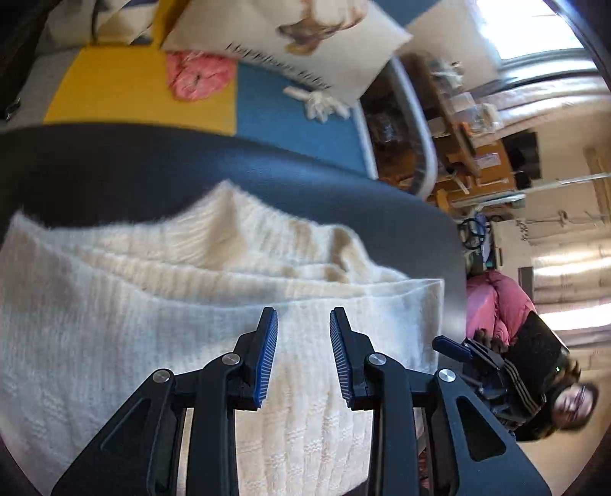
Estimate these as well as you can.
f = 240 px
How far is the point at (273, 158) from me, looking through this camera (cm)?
Maybe 18.5 centimetres.
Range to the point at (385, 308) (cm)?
The camera is 21.1 centimetres from the point at (385, 308).
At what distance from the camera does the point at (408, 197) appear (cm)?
It's 32.8 centimetres away.
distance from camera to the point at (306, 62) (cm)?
37.8 centimetres.
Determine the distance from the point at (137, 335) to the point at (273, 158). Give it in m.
Somewhere around 0.164 metres.
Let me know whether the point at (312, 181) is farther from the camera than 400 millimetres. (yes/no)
No
